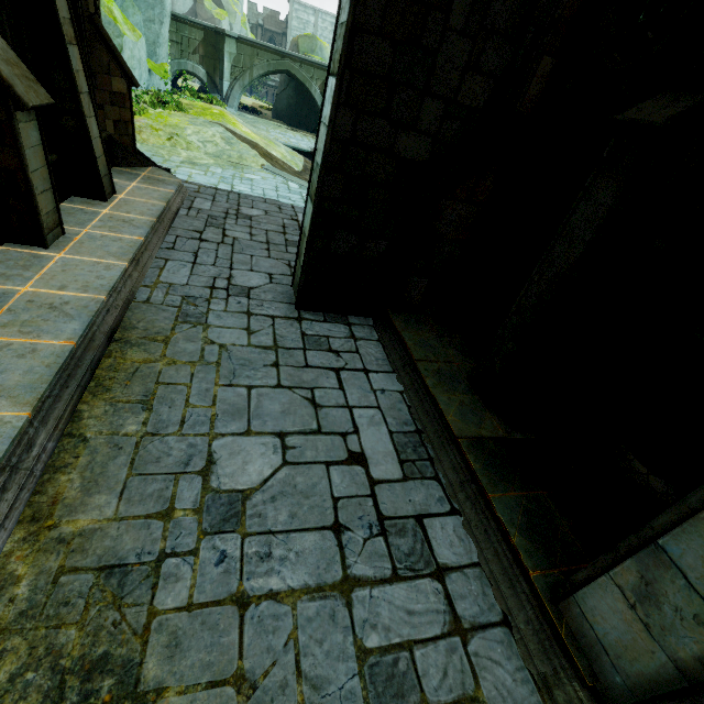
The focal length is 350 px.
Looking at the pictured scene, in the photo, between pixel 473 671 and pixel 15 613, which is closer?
pixel 15 613

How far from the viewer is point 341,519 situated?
3.61 m

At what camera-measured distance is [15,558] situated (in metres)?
2.71

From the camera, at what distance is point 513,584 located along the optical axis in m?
3.40

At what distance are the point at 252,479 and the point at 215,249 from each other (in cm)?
586

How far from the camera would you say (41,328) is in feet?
14.0

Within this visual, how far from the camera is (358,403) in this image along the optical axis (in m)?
5.07

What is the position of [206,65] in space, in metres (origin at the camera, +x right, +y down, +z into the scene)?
(-11.06, -21.74, 26.70)

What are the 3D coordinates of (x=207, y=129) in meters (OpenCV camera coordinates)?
(-6.54, -10.07, 15.91)

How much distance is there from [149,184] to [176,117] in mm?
9415

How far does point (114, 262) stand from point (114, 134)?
600 centimetres

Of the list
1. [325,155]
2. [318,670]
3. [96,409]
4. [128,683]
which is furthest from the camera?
[325,155]

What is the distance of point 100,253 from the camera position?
596 cm

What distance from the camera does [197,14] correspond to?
45.8m

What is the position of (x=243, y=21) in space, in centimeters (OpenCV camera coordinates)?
(-1552, -4733, 5041)

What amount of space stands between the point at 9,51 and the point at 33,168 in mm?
1395

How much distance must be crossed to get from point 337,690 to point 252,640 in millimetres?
714

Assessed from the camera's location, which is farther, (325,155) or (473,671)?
(325,155)

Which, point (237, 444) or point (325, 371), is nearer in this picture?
point (237, 444)

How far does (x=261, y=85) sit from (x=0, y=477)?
63.5 meters

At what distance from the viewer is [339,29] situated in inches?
191

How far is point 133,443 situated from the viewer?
372 cm

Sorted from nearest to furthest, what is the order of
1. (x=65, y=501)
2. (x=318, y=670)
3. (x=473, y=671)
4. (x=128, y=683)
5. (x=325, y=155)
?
(x=128, y=683)
(x=318, y=670)
(x=473, y=671)
(x=65, y=501)
(x=325, y=155)
